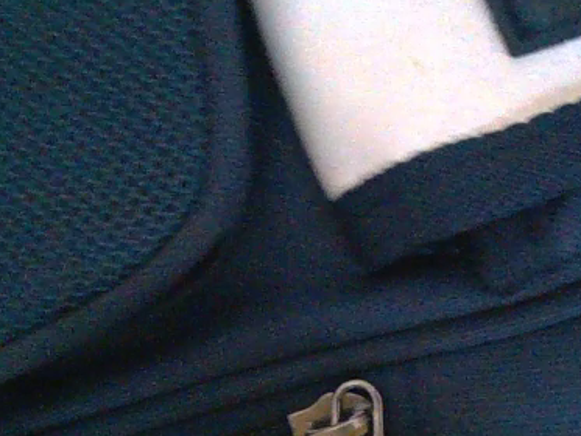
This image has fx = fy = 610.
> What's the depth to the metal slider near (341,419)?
9.2 cm
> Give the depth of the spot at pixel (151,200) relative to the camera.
8.8 cm
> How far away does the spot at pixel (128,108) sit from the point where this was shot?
9.2 cm
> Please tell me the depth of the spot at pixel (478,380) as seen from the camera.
9.3 cm
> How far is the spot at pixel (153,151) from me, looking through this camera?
9.0 cm
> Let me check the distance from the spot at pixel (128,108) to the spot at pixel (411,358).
5.7 cm
